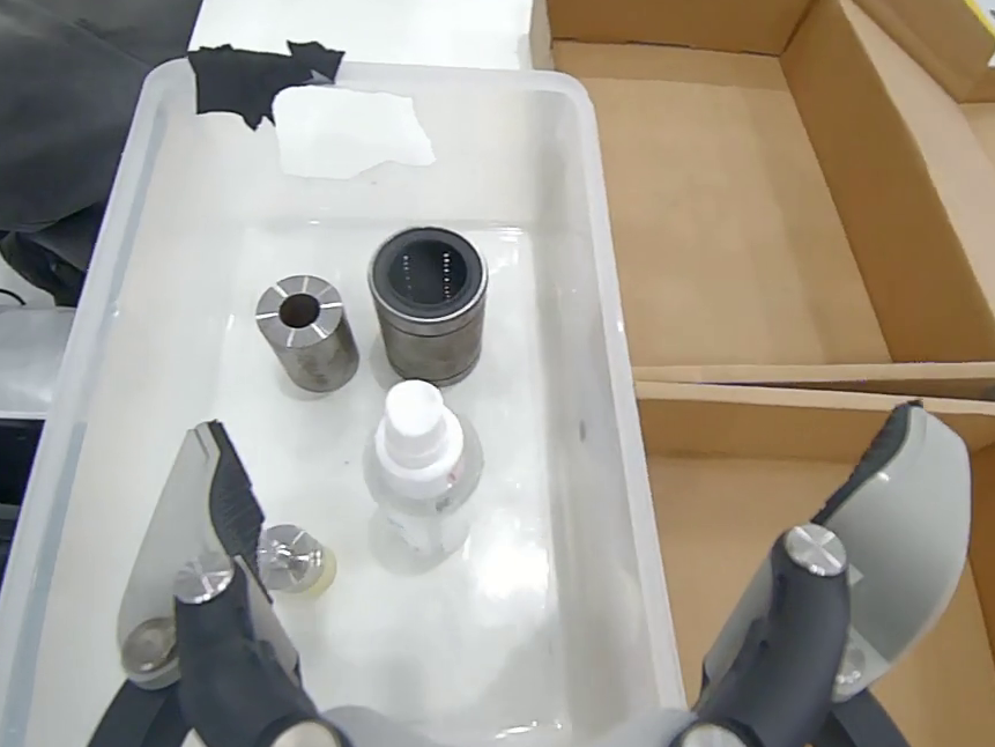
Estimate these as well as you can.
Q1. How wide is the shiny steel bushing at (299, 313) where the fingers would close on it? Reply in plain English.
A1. In reality, the shiny steel bushing at (299, 313) is 35 millimeters wide.

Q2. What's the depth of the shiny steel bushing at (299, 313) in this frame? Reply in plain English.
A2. The z-distance from the camera to the shiny steel bushing at (299, 313) is 259 millimeters.

